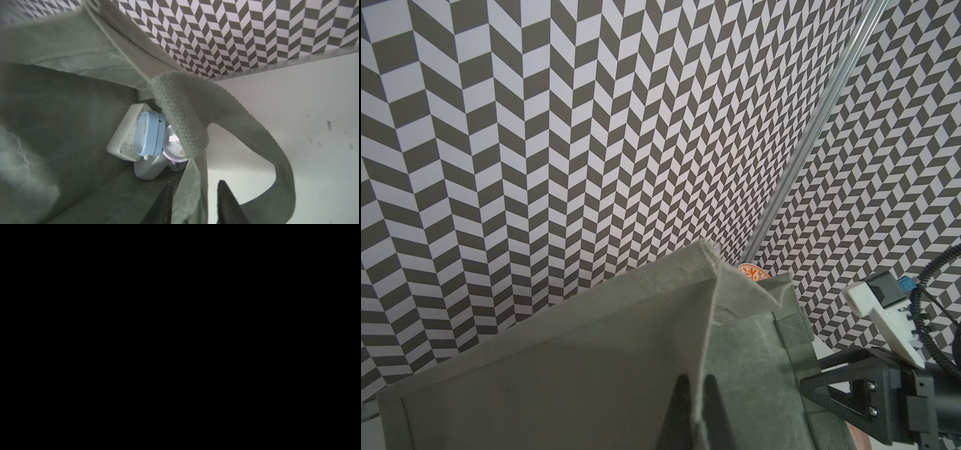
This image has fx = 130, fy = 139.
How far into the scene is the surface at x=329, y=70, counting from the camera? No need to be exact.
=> Its depth is about 0.29 m.
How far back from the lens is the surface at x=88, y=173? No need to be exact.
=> Depth: 0.23 m.
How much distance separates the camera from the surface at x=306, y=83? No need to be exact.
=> Roughly 0.30 m from the viewpoint.
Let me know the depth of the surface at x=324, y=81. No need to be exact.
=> Roughly 0.28 m from the viewpoint.
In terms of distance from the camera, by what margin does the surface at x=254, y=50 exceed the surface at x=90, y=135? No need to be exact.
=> Looks like 0.12 m.
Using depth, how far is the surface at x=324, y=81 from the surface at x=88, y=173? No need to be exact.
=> I get 0.53 m.
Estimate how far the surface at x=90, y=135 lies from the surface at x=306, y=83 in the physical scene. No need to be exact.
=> I get 0.48 m.
